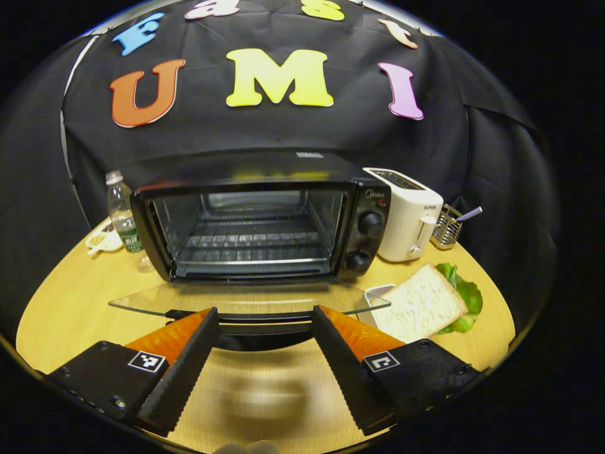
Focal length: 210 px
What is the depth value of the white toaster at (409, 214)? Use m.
0.305 m

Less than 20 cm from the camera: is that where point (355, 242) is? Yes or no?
no

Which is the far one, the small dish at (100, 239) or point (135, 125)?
point (135, 125)

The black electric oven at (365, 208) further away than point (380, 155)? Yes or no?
no

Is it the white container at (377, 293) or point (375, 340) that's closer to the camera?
point (375, 340)

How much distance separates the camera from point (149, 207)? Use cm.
19.2 cm

